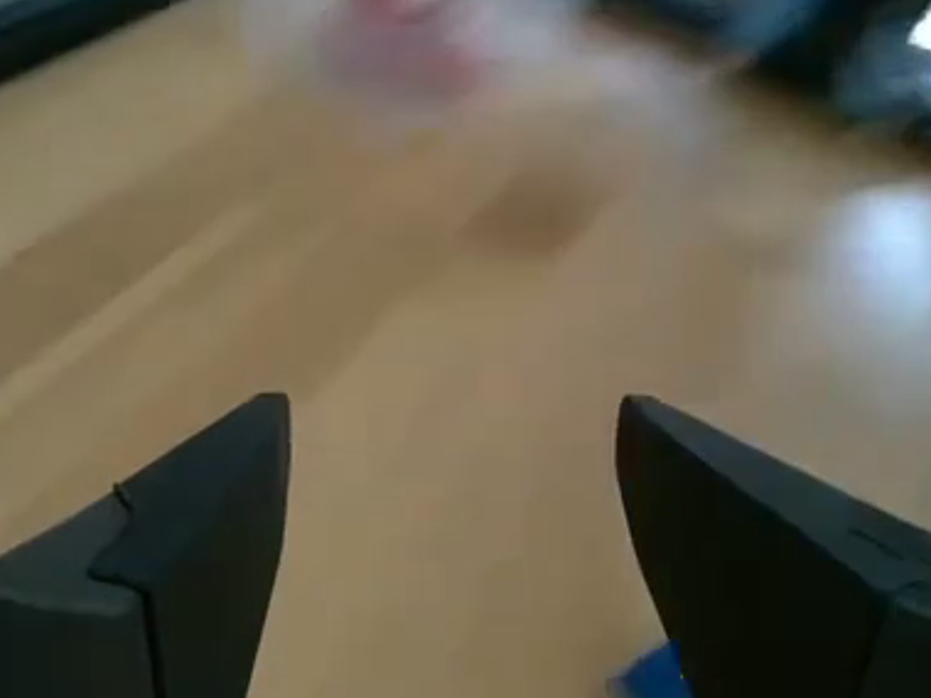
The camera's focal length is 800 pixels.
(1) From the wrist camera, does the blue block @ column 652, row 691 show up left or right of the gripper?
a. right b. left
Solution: a
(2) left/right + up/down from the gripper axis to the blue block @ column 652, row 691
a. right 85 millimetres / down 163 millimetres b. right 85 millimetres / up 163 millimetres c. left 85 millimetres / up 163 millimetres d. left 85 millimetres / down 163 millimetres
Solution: a
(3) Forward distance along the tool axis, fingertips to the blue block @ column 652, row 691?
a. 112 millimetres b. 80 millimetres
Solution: a
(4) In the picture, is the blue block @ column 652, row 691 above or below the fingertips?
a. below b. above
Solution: a
